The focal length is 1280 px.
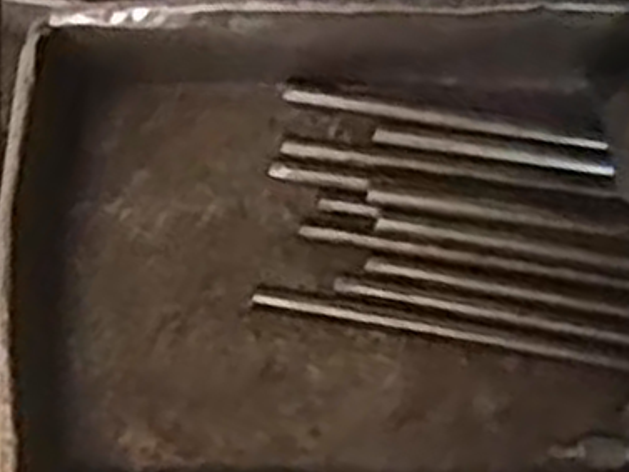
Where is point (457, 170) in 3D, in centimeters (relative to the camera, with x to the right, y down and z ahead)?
(9.0, -4.1, 79.8)

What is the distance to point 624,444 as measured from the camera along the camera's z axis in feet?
2.473

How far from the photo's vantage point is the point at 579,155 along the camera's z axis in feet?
2.596

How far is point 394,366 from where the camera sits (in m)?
0.787

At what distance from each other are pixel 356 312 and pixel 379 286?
22mm

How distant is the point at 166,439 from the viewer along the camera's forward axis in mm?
772

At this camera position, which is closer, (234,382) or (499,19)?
(499,19)

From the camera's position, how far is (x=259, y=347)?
0.790 metres

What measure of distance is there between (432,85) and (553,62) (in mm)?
80

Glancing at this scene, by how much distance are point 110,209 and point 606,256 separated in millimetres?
306

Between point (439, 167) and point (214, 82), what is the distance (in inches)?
6.08

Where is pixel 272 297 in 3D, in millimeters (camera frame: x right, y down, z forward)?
(-25, 38, 790)

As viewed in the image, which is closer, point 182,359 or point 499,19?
point 499,19

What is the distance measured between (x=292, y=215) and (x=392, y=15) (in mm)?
160

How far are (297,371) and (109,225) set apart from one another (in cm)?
14.6

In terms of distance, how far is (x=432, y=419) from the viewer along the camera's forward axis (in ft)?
2.559

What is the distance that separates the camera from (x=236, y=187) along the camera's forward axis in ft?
2.666

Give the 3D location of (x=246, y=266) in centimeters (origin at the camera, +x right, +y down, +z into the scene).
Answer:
(-4.2, 1.9, 80.5)

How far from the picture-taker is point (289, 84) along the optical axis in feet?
2.669

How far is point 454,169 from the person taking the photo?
2.620 feet

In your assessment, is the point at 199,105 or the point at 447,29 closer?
the point at 447,29
